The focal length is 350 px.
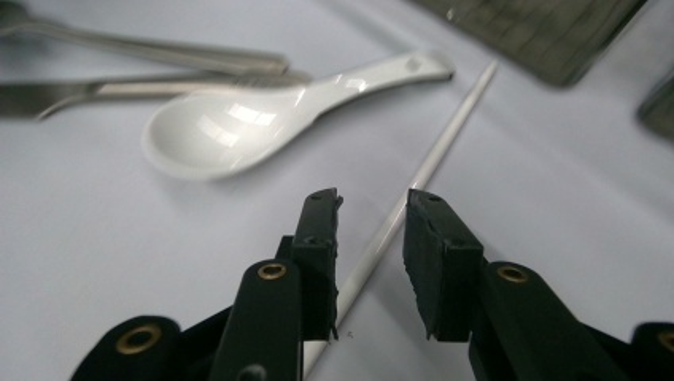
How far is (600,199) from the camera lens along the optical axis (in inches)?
5.22

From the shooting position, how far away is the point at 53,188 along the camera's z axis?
6.18 inches

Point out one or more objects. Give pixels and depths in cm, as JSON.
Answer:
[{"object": "spoon", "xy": [231, 132], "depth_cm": 15.4}, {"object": "chopstick", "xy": [444, 135], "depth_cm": 14.9}]

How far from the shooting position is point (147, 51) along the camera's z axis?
179 millimetres

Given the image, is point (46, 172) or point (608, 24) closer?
point (608, 24)

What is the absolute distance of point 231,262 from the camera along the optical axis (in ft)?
0.45

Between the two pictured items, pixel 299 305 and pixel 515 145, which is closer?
pixel 299 305

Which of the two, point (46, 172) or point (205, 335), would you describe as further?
point (46, 172)

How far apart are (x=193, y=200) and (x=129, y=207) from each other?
2.9cm

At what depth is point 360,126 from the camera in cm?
15.5

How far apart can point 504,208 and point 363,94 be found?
0.241 feet

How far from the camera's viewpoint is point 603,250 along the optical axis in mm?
125

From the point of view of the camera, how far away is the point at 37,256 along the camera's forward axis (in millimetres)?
145

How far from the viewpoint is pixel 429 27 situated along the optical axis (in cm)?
17.3

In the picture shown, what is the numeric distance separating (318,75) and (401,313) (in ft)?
0.37

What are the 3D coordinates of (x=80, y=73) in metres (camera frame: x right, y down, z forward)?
(-0.136, -0.062, 0.182)

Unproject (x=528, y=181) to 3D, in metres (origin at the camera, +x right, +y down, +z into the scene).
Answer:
(0.077, -0.004, 0.138)

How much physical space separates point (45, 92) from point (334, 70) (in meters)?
0.15
